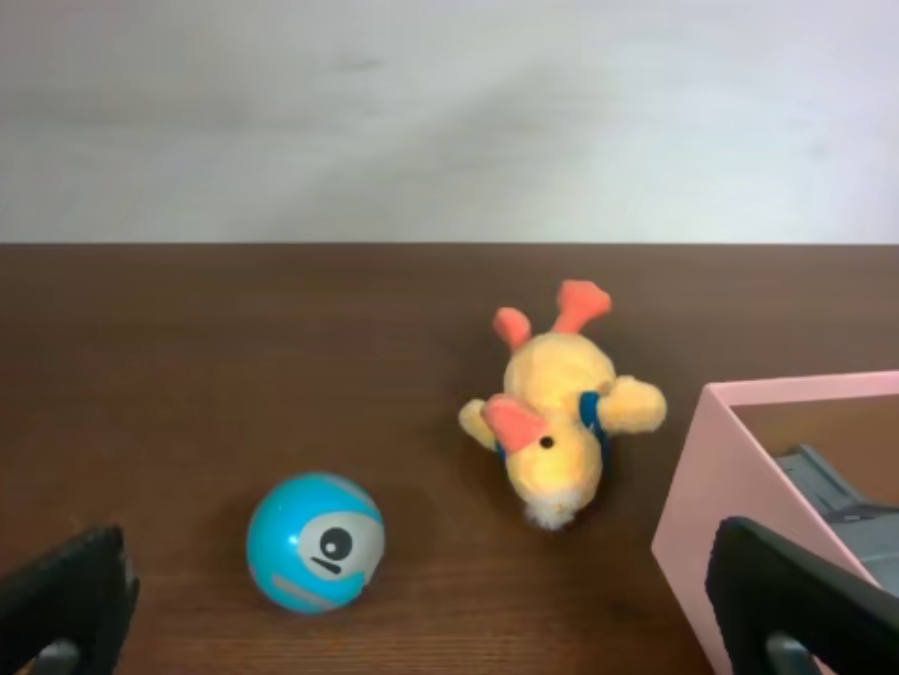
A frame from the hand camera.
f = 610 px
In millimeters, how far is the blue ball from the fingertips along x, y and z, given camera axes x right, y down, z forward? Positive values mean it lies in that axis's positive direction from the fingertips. (-43, 44, 145)
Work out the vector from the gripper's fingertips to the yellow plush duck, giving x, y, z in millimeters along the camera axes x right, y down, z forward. (76, 1, 232)
